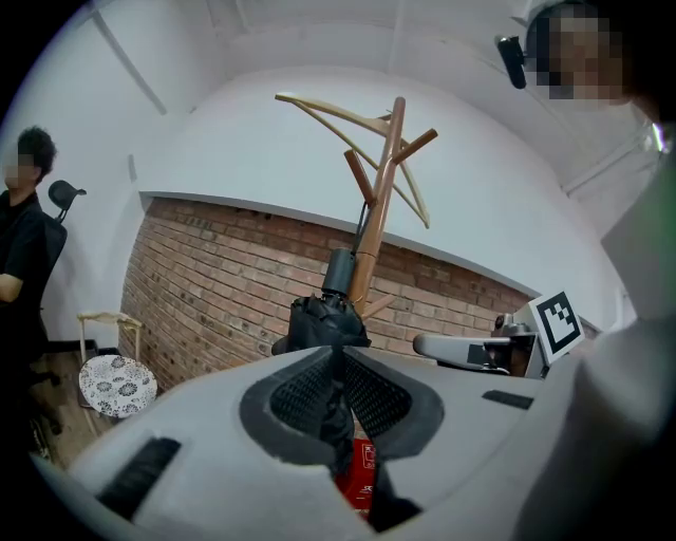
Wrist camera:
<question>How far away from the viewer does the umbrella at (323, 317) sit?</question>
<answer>approximately 15.1 centimeters</answer>
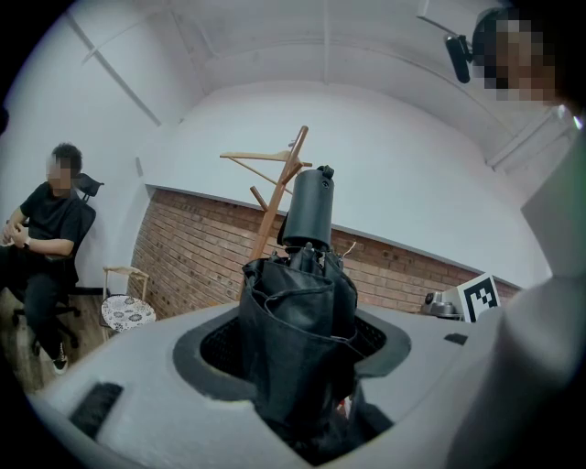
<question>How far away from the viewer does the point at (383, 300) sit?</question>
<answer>approximately 71.3 centimeters</answer>
